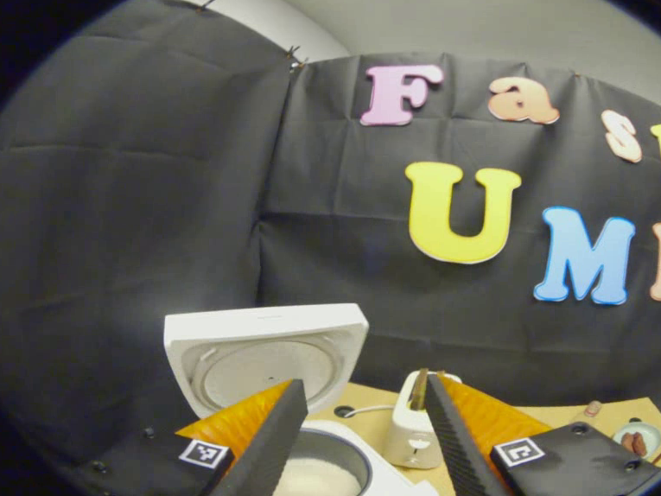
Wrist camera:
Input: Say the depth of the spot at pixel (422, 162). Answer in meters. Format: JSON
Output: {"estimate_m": 0.835}
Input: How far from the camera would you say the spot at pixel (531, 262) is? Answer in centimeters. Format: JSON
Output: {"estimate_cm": 69.5}
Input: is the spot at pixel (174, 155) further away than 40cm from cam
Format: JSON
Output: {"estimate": true}
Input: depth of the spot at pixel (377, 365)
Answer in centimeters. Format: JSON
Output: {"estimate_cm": 87.6}
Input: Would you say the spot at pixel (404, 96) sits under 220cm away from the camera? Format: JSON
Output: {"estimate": true}
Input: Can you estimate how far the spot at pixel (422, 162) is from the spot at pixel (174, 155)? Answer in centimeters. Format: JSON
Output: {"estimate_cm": 78.7}
